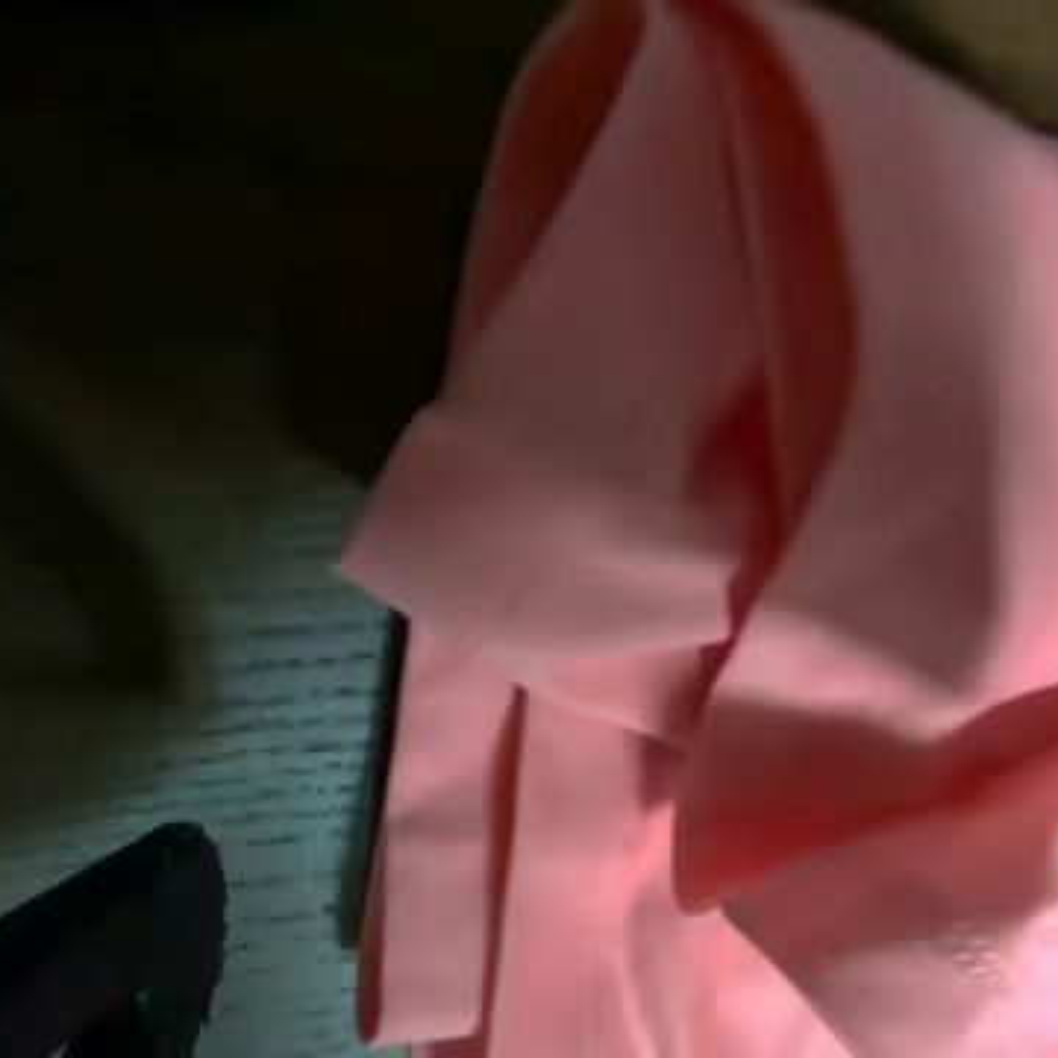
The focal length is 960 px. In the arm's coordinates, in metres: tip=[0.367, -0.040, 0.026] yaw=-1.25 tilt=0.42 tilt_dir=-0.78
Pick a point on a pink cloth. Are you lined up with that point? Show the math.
Pink cloth: pixel (965, 509)
Going straight down, the gripper lands at: (551, 755)
Error right in the image ≈ 0.038 m
Error up in the image ≈ 0.034 m
Image right, in the arm's axes = (cos(yaw), sin(yaw)) = (cos(-1.25), sin(-1.25)) = (0.315, -0.949)
Image up, in the arm's axes = (-sin(yaw), cos(yaw)) = (0.949, 0.315)
Move = error right × image right + error up × image up = 0.038 × (0.315, -0.949) + 0.034 × (0.949, 0.315) = (0.044, -0.025) m
Target = tip + move = (0.367, -0.040) + (0.044, -0.025) = (0.411, -0.065) m
Length of the move = √(0.044² + (-0.025)²) = 0.051 m
Lined up (within 0.02 m)? 0.051 ≥ 0.02, so no
